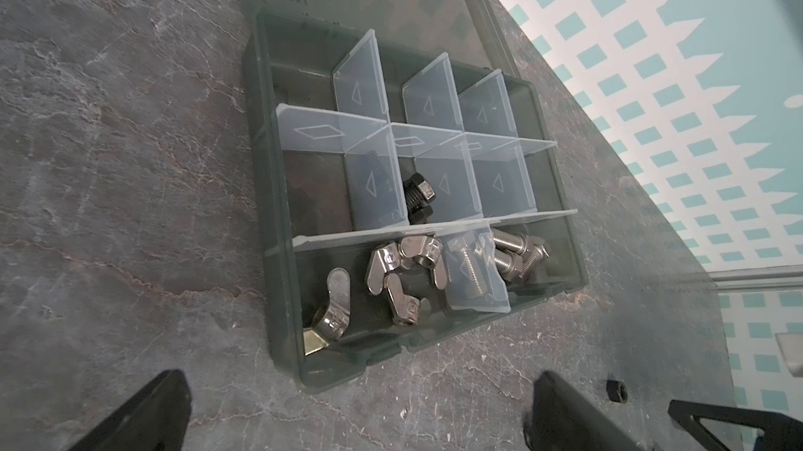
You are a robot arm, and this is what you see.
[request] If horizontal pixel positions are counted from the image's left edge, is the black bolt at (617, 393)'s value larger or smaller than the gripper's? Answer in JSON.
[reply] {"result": "larger"}
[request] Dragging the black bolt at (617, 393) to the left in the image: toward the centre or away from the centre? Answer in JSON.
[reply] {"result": "toward the centre"}
